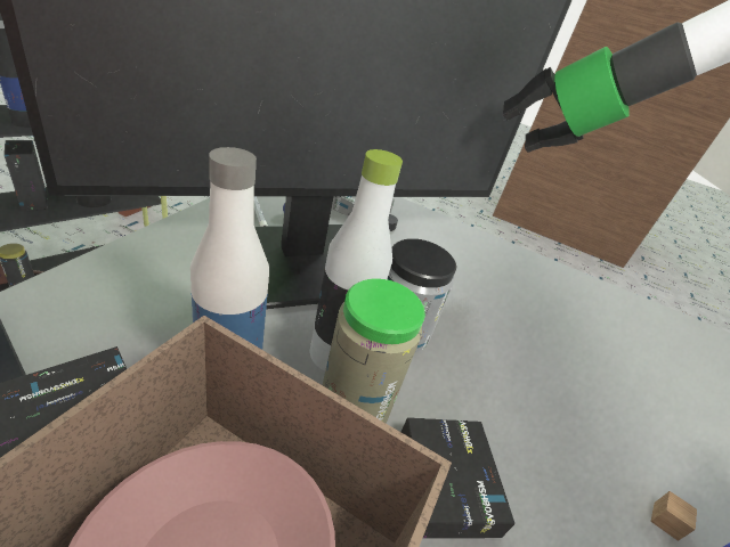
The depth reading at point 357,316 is 31.6 cm.
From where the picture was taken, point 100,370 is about 32.2 cm away.
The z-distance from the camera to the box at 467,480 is 35.2 cm.
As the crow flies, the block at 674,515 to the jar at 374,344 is 31.3 cm.
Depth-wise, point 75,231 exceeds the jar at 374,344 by 122.2 cm.
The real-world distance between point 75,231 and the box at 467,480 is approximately 167.7 cm.
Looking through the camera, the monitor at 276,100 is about 43.5 cm away.
